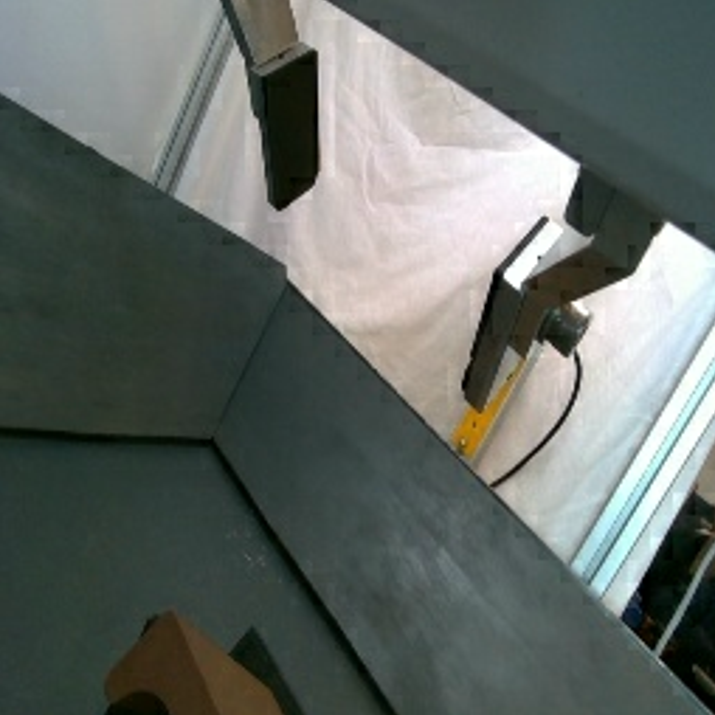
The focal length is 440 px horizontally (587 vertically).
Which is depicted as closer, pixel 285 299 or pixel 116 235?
pixel 116 235

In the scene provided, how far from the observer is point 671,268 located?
1.729 feet

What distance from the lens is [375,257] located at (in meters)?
0.691

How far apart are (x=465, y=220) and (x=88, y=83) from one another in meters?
0.703

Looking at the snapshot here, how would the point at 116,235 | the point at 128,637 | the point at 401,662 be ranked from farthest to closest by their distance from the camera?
the point at 116,235 → the point at 401,662 → the point at 128,637

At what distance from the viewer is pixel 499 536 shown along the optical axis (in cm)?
46.3

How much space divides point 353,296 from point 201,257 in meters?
0.248

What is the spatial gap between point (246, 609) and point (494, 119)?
59.2 cm

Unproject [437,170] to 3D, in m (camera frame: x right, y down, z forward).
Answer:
(0.123, -0.216, 0.679)

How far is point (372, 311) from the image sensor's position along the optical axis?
0.670 m

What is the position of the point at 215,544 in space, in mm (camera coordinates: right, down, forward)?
(-130, 129, 400)

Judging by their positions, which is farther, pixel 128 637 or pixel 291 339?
pixel 291 339

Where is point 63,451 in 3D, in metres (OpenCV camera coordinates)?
(-0.248, 0.060, 0.363)

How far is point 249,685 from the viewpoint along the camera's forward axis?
0.720ft

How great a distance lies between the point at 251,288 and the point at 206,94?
1.676 ft

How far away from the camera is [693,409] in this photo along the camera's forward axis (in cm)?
48.2

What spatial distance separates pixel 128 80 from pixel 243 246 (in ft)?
1.586

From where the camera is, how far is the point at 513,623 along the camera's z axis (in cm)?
41.6

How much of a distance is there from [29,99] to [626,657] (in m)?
1.018

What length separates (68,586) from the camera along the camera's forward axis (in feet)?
0.928

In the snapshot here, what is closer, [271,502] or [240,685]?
[240,685]

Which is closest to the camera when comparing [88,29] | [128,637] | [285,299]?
[128,637]

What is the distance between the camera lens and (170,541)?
0.367 meters
